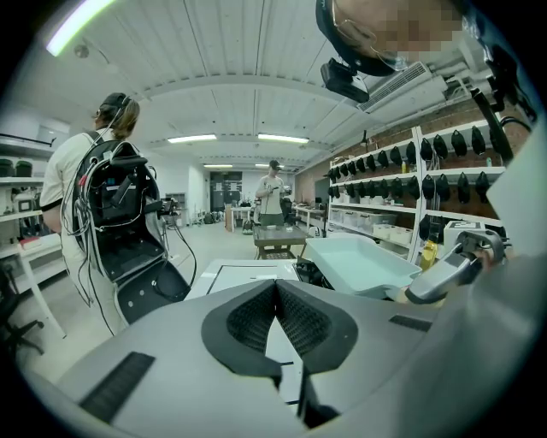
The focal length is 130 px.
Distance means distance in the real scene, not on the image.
Q1. How far are the point at (202, 171) and the point at (308, 183) from each other? No need to be exact.
A1. About 15 ft

Q2. How far are the point at (362, 180) and the point at (329, 221) from each other? No need to be exact.
A2. About 4 ft

Q3. How far are the point at (297, 154) and the point at (250, 195) from each other? No need to be exact.
A3. About 8 ft

Q4. What is the distance between the camera and the point at (250, 195)? No need to be exact.
A4. About 17 ft

